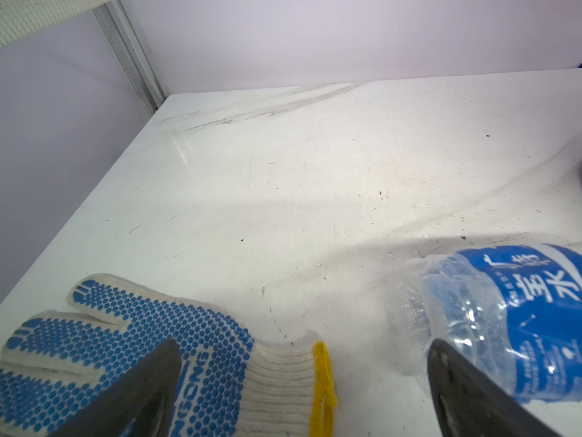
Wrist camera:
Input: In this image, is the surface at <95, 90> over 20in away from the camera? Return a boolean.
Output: False
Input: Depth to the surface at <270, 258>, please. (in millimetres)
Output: 191mm
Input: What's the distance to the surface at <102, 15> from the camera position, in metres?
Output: 0.336m
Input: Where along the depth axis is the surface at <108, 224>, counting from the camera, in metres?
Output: 0.240m
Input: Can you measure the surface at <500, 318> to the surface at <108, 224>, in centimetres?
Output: 29.4cm
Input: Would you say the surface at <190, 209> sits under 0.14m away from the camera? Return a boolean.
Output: False
